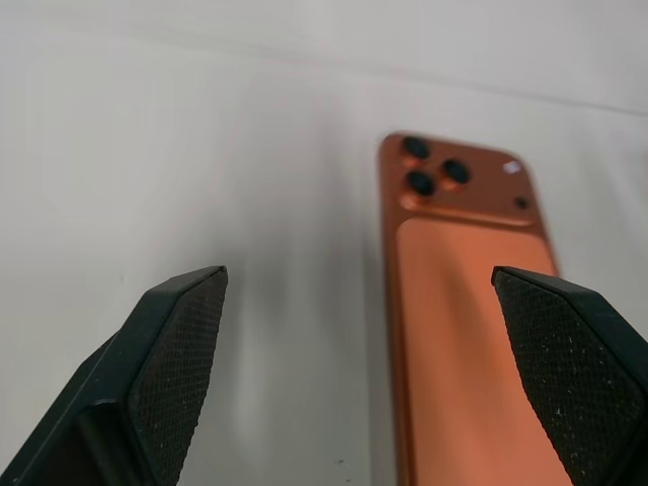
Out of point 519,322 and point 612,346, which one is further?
point 519,322

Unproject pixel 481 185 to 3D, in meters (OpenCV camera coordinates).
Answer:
(0.073, -0.027, 0.184)

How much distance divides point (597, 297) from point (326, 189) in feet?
0.402

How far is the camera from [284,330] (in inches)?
5.61

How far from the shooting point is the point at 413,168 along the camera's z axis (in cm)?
17.5

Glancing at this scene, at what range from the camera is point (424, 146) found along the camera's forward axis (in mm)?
182

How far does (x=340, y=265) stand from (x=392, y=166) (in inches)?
1.95

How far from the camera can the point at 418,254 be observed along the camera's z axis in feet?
0.508

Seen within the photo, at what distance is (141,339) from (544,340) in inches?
2.95

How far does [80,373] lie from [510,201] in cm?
17.9

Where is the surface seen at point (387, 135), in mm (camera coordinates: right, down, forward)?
(32, -56, 205)

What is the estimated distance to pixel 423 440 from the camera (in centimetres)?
11.8

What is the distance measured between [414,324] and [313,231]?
57 mm

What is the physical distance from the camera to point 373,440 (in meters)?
0.128

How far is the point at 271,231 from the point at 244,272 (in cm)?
2.2

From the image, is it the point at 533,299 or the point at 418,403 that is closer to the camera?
the point at 533,299

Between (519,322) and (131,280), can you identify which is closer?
(519,322)

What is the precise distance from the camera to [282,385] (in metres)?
0.133

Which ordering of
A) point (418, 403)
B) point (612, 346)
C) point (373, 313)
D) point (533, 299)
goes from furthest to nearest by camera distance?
point (373, 313), point (418, 403), point (533, 299), point (612, 346)

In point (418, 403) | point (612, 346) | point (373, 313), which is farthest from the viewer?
point (373, 313)

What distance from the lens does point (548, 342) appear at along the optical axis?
3.07 inches

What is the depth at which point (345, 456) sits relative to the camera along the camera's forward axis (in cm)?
12.5

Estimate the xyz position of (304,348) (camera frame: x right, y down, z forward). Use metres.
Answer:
(-0.007, 0.037, 0.141)
